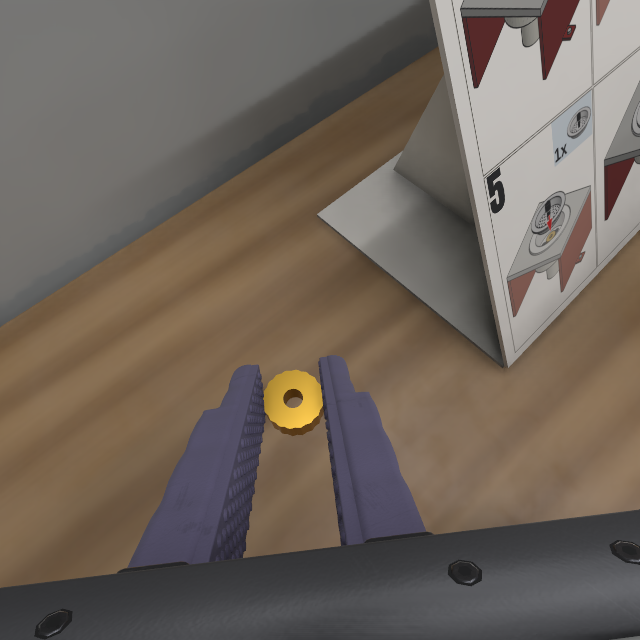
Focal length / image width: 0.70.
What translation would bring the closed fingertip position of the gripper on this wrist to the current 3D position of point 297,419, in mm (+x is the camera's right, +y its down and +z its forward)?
(3, 13, -9)

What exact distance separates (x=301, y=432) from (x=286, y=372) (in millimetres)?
27

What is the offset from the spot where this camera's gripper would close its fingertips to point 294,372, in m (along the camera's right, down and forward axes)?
(0.001, -0.006, 0.000)

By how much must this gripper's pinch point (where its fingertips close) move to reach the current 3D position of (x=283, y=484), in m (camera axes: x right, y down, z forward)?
(-0.010, 0.074, 0.080)

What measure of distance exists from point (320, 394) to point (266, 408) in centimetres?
2.4

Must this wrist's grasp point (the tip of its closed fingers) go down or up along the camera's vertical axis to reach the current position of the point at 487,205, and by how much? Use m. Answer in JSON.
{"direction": "up", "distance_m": 0.090}

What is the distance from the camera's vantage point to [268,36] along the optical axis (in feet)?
1.197

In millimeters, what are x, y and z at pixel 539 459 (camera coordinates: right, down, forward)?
(138, 88, 288)

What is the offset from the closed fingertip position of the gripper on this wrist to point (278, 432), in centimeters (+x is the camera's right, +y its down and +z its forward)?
(-1.5, 4.5, 9.6)

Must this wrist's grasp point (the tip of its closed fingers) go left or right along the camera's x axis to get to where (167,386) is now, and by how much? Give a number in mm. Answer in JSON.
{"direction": "left", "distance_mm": 94}

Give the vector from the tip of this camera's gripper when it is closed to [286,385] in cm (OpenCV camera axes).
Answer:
(-0.2, 0.0, -0.2)

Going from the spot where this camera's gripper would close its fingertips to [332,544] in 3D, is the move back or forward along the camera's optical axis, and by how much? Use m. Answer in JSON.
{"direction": "forward", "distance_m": 0.064}

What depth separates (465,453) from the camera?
0.954 ft

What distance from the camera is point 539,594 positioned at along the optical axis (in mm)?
61

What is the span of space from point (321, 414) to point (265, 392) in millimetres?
27

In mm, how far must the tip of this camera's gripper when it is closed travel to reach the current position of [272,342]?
129

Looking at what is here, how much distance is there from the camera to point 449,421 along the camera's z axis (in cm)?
30.1

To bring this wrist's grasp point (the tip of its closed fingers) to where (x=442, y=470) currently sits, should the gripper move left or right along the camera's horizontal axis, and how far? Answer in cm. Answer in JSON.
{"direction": "right", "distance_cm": 8.9}

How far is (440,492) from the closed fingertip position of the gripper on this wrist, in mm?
138

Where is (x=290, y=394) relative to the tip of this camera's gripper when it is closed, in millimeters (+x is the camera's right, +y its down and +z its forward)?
(-1, 5, 3)
